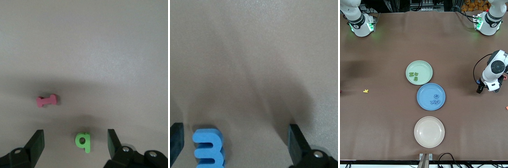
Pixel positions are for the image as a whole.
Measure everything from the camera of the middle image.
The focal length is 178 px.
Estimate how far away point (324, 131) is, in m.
0.142
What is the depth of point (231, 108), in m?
0.148
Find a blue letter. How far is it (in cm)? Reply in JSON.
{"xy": [209, 154], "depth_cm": 14.6}
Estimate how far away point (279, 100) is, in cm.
14.3
